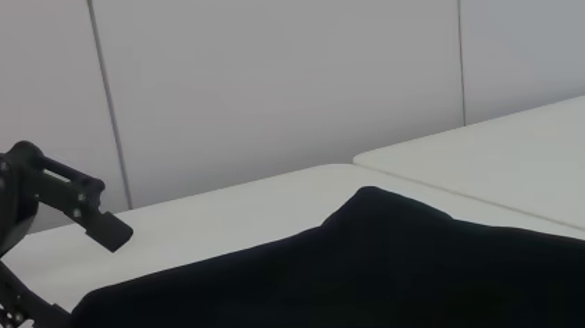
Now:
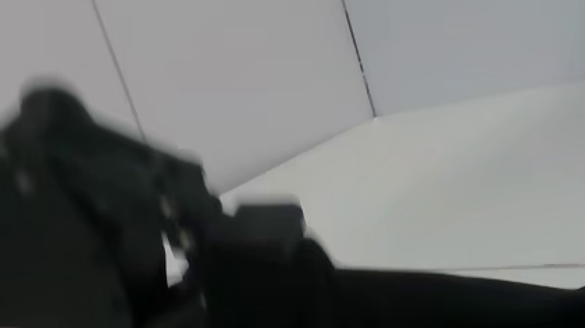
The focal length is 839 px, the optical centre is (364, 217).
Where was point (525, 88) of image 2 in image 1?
out of view
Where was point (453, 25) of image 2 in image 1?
out of view
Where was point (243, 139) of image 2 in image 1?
[559, 55]
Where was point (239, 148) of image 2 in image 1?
[552, 63]
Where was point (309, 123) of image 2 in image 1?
out of view
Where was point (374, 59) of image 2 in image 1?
out of view
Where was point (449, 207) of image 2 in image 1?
out of view
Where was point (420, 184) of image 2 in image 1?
out of view
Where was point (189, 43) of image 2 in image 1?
out of view
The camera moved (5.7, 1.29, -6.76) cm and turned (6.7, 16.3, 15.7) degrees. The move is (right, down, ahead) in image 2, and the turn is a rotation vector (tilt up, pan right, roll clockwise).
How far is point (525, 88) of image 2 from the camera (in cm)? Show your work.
Same point in image 1: out of view, so can't triangulate
Estimated depth ≈ 113.5 cm
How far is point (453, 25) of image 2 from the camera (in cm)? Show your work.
Same point in image 1: out of view, so can't triangulate
Estimated depth ≈ 115.4 cm
